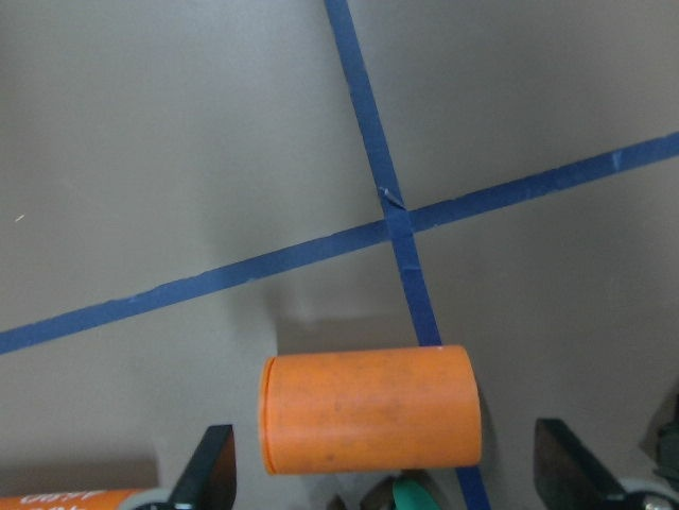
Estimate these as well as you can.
what's the forward distance to the orange cylinder seen at (370, 409) from the fingertips along the gripper's pointing direction
A rough figure will do. -> about 2 centimetres
